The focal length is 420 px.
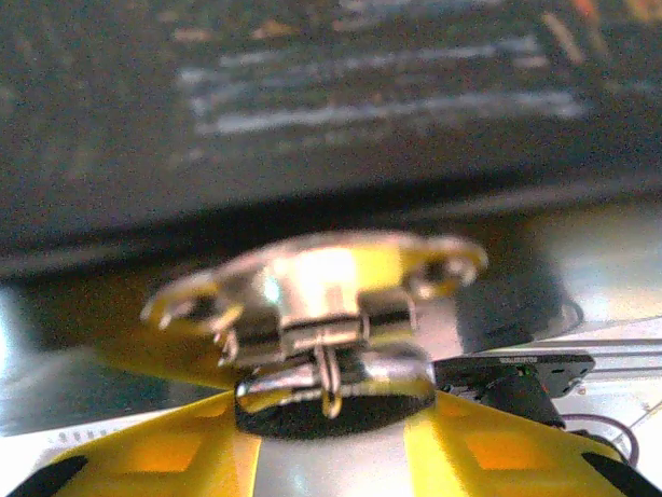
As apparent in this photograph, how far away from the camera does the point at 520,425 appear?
71 mm

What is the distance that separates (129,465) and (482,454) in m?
0.056

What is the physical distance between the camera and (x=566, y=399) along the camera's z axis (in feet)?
1.695

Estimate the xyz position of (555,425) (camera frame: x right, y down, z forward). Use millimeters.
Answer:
(212, 167, 397)

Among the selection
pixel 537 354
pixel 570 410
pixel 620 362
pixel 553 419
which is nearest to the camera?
pixel 553 419

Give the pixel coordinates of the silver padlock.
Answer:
[325, 302]

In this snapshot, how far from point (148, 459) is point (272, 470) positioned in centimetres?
48.4

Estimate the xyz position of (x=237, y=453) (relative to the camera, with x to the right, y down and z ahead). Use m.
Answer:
(-0.016, 0.036, 0.073)

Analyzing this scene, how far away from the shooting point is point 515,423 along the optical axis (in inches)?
2.83

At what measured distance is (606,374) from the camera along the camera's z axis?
1.624 feet

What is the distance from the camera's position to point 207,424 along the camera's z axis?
73mm

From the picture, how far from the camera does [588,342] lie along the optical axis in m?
0.438

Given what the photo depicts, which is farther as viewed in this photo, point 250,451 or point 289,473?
point 289,473

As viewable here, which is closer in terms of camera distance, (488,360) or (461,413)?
(461,413)

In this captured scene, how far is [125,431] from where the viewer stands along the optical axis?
69 mm

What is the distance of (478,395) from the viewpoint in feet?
1.399

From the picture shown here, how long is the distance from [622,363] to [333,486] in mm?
372

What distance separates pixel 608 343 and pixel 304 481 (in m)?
0.384
